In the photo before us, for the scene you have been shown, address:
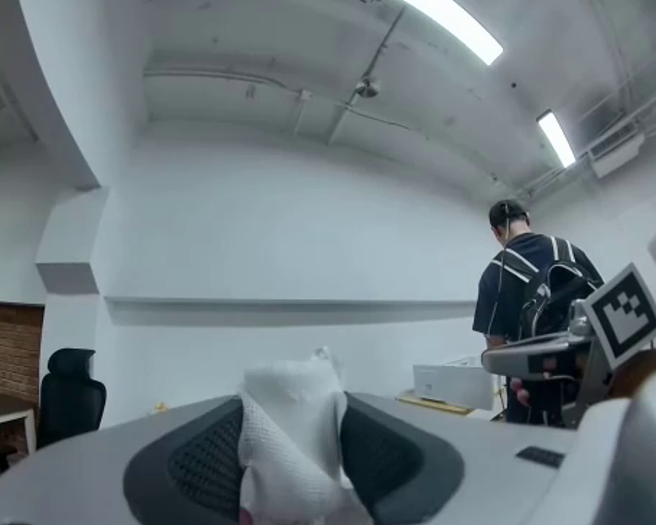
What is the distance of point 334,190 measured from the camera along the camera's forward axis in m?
1.828

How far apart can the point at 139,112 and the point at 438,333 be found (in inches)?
126.90

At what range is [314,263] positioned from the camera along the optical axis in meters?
1.464

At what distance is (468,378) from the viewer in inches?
41.76

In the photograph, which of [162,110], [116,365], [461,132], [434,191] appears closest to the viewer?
[116,365]

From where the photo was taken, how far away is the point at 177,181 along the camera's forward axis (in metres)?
1.273

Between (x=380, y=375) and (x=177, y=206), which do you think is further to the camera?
(x=380, y=375)

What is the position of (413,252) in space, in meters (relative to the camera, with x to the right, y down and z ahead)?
(0.764, -0.097, 1.948)

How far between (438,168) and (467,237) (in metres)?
0.887

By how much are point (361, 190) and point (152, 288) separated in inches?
71.20

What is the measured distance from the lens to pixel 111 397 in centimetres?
71.7

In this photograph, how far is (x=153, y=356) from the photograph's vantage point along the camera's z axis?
0.947 metres

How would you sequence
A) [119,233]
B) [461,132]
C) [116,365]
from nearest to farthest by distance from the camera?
[116,365] < [119,233] < [461,132]

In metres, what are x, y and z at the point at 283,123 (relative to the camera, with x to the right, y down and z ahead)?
(-0.355, -1.283, 1.834)

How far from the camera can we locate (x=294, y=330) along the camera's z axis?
4.580 ft

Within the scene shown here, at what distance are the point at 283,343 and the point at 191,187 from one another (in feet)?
4.119

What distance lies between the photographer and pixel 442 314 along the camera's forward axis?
2.086m

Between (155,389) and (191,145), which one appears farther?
(191,145)

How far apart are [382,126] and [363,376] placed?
218.5 cm

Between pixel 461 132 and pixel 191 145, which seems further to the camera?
pixel 461 132

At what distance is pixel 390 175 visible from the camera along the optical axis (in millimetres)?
2281

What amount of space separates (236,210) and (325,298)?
2.766 feet

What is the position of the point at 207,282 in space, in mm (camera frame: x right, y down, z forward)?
(-686, 106, 1119)
